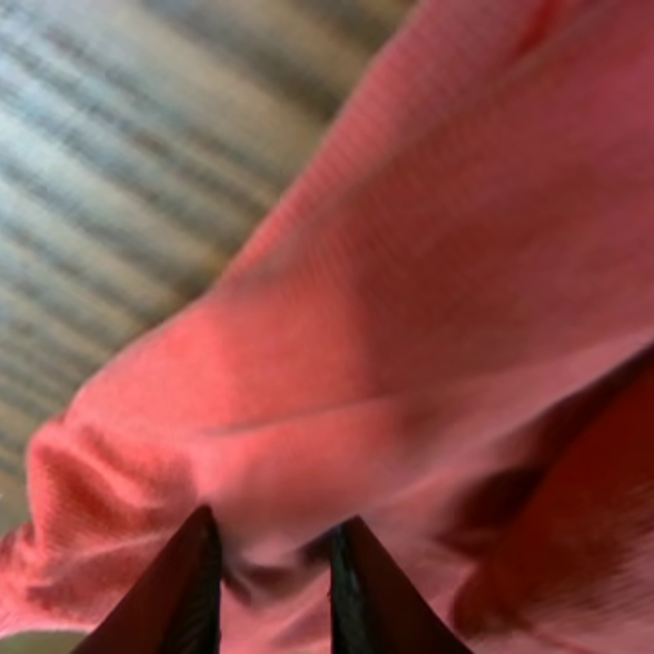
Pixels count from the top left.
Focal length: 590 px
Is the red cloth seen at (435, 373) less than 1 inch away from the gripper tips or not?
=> no
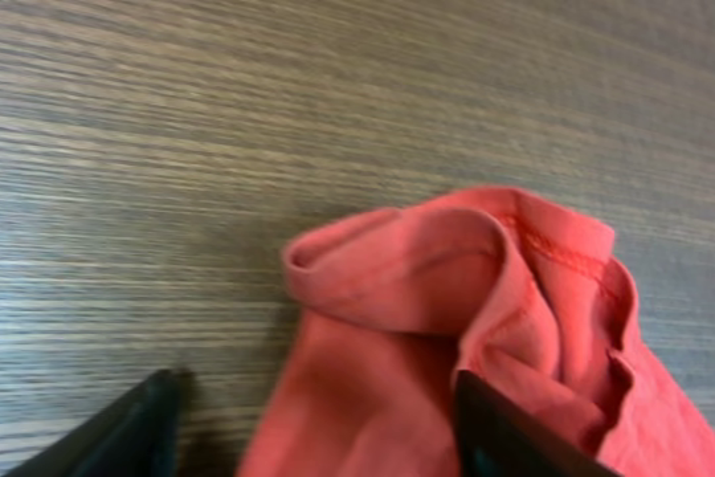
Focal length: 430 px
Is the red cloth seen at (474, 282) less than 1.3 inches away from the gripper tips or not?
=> no
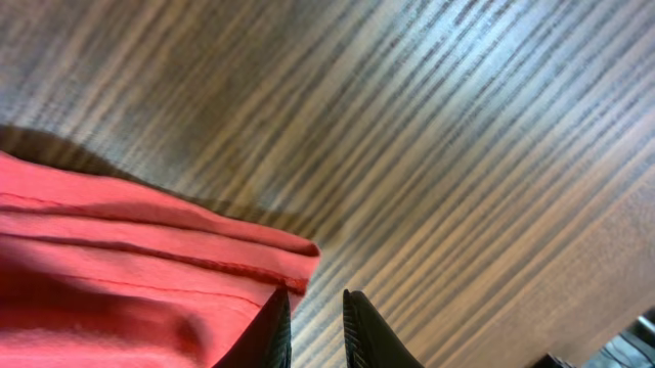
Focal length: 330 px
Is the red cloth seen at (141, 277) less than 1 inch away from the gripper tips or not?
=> no
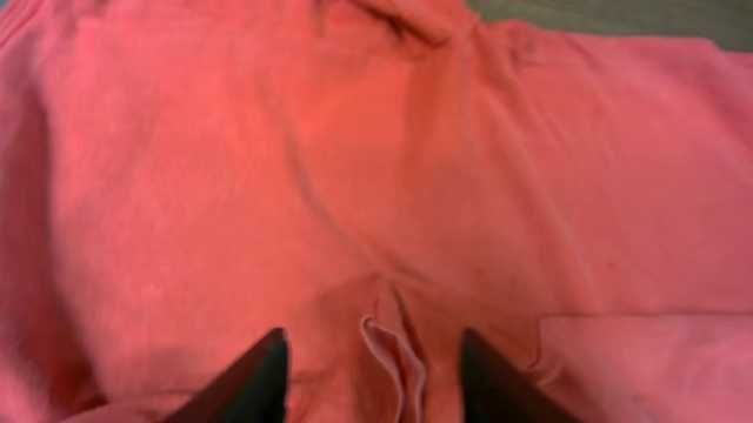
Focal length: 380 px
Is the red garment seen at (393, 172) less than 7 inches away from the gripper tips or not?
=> yes
